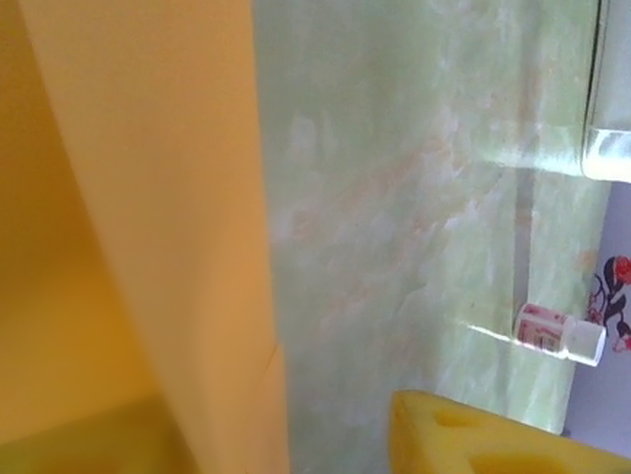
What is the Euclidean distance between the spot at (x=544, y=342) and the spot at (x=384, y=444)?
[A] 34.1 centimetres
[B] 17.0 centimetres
B
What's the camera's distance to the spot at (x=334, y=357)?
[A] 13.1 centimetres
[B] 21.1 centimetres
B
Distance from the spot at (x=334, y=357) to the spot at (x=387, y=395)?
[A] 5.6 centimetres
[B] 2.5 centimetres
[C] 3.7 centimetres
A
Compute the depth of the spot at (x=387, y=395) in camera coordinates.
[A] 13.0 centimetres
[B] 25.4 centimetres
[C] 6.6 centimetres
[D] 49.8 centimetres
B
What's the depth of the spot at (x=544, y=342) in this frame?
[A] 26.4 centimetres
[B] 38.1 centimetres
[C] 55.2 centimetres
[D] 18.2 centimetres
B
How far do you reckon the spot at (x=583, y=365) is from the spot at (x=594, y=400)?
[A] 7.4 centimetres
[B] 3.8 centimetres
B
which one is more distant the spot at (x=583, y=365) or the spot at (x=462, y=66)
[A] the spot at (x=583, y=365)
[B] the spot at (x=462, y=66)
A
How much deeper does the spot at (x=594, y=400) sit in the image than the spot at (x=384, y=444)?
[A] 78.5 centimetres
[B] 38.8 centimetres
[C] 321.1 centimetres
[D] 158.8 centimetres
B
